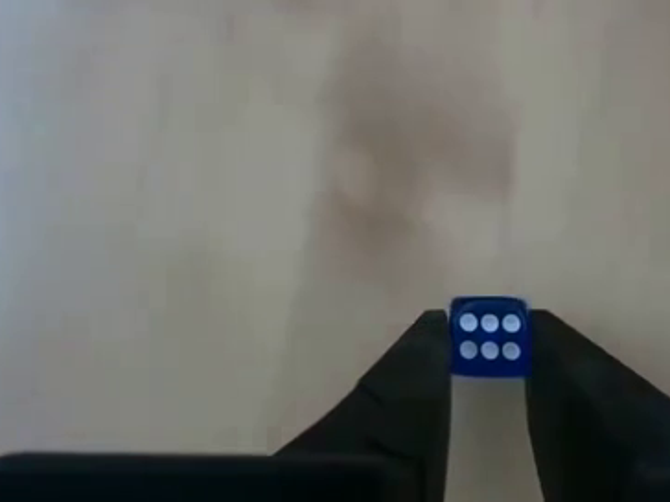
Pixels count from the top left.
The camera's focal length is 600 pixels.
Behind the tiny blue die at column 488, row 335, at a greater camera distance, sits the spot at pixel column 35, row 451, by 6.2 cm.
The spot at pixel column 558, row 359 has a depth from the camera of 8.1 cm.
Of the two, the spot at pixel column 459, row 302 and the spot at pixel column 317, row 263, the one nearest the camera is the spot at pixel column 459, row 302.
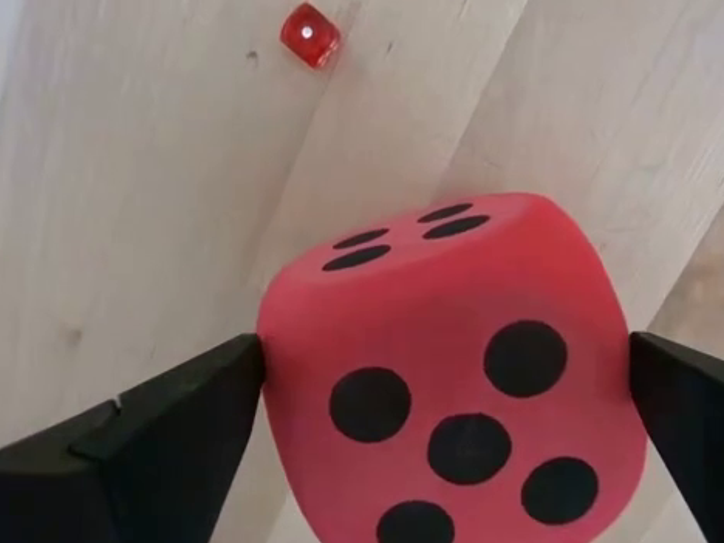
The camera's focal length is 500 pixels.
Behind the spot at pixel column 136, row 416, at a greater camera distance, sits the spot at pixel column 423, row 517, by 3.4 cm.
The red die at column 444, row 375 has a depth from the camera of 9.9 cm.
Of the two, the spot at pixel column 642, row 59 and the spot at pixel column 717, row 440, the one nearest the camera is the spot at pixel column 717, row 440.
